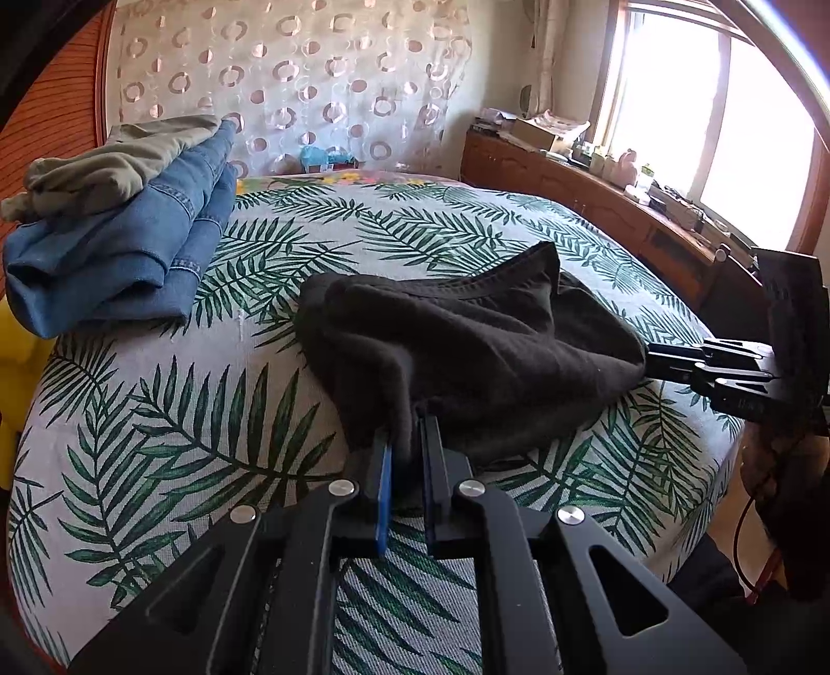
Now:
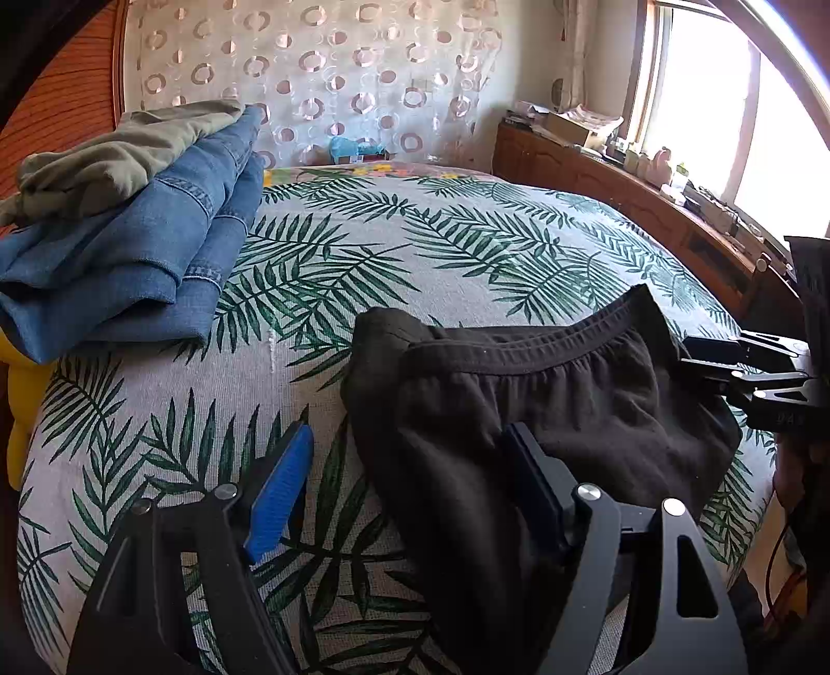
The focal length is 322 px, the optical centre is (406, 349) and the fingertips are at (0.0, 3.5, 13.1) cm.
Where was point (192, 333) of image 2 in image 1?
[176, 312]
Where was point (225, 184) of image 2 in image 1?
[204, 191]
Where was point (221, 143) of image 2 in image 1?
[200, 155]
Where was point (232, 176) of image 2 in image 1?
[209, 185]
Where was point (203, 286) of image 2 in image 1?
[185, 275]
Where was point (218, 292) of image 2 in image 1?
[197, 281]
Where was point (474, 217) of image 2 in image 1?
[422, 217]
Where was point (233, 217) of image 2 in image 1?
[210, 220]
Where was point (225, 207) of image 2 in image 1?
[203, 212]
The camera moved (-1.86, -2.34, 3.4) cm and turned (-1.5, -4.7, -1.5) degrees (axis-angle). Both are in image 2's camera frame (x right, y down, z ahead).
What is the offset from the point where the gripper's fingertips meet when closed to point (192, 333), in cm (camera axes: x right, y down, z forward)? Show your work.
Match in image 1: (176, 312)
Lens distortion: too large to triangulate
Depth ≈ 14.5 cm
Right of the camera ≈ -11.5 cm
Down from the camera ≈ -0.8 cm
Offset = (right, down, depth) - fingertips = (-11.5, -0.8, 14.5) - (0.0, 3.5, 13.1) = (-11.5, -4.3, 1.4) cm
Between the fingers? no
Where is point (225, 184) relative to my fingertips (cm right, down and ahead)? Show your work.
Match in image 1: (204, 191)
Lens distortion: too large to triangulate
Depth ≈ 18.4 cm
Right of the camera ≈ -13.1 cm
Down from the camera ≈ -12.0 cm
Offset = (right, down, depth) - fingertips = (-13.1, -12.0, 18.4) - (0.0, 3.5, 13.1) = (-13.1, -15.5, 5.3) cm
Between the fingers? no
